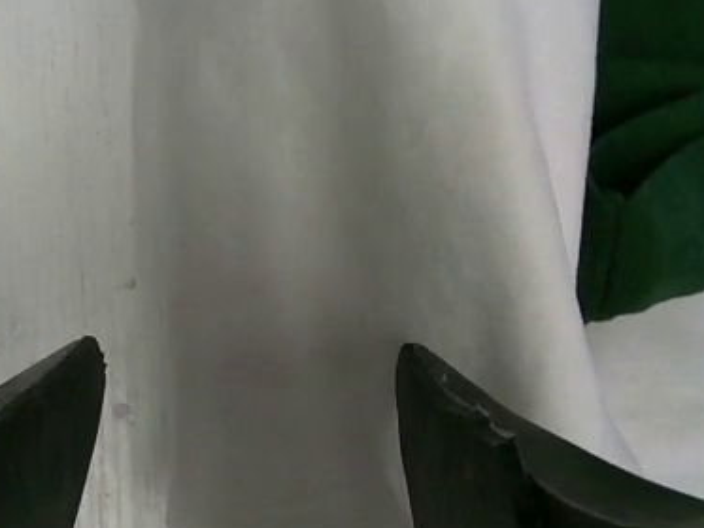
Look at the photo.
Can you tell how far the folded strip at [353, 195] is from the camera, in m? Roughly 0.16 metres from the viewpoint.
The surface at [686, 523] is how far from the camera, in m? Estimated at 0.06 metres.
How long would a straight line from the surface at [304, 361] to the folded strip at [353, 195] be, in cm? Looks like 5 centimetres.
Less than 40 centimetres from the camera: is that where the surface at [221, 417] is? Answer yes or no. yes
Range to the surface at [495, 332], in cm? 15 centimetres.
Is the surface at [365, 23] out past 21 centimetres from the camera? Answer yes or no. no
